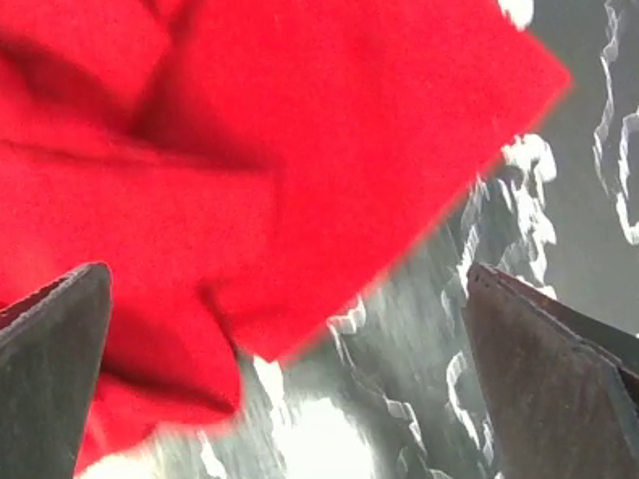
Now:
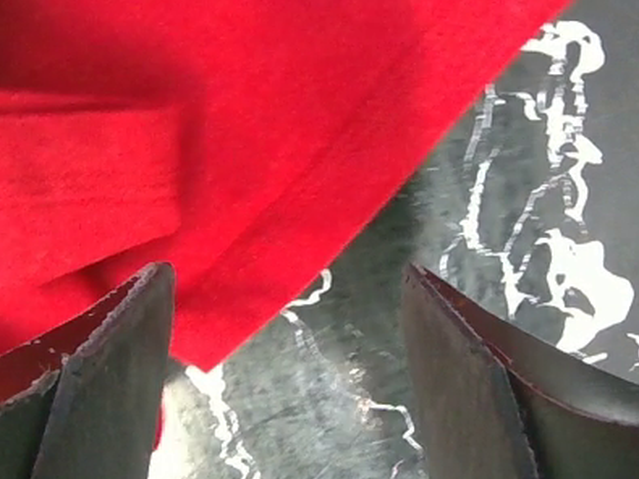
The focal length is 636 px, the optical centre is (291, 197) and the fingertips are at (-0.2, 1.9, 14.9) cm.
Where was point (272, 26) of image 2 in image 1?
[337, 130]
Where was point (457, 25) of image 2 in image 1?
[457, 135]
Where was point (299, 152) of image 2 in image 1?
[349, 212]
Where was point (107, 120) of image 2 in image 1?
[226, 179]
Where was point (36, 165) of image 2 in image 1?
[173, 204]
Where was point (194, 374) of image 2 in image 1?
[258, 364]
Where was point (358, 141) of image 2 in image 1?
[389, 206]
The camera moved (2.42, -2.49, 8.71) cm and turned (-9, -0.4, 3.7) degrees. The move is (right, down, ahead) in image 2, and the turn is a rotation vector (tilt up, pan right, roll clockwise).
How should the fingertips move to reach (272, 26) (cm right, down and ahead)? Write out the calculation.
In image 1: (337, 130)
Lens distortion: small
Corrected for the turn = (337, 130) rotated by (9, 0.4, -3.7) degrees = (335, 23)
Disparity in x = 335 - 272 = 63 px
Pixels from centre = 335 - 291 = 44 px
Depth = (focal length * move right - pixels from centre * move ahead) / disparity = (636 * 2.42 - 44 * 8.71) / 63 = (1539.12 - 383.24) / 63 = 1155.88 / 63 = 18.3 cm
Right of the camera = (x - centre x) * depth / focal length = (272 - 291) * 18.3 / 636 = -0.5 cm
Down from the camera = (y - centre y) * depth / focal length = (26 - 197) * 18.3 / 636 = -4.9 cm
Offset = (right, down, depth) - fingertips = (-0.5, -4.9, 18.3) - (-0.2, 1.9, 14.9) = (-0.3, -6.8, 3.4) cm
Between the fingers? no
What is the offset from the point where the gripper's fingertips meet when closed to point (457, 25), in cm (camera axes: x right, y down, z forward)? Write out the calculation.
In image 1: (457, 135)
Lens distortion: small
Corrected for the turn = (457, 135) rotated by (9, 0.4, -3.7) degrees = (459, 20)
Disparity in y = 20 - 25 = -5 px, too small to triangulate
Depth ≈ 18.2 cm
Right of the camera = (x - centre x) * depth / focal length = (457 - 291) * 18.2 / 636 = 4.8 cm
Down from the camera = (y - centre y) * depth / focal length = (25 - 197) * 18.2 / 636 = -4.9 cm
Offset = (right, down, depth) - fingertips = (4.8, -4.9, 18.2) - (-0.2, 1.9, 14.9) = (5.0, -6.8, 3.3) cm
Between the fingers? no
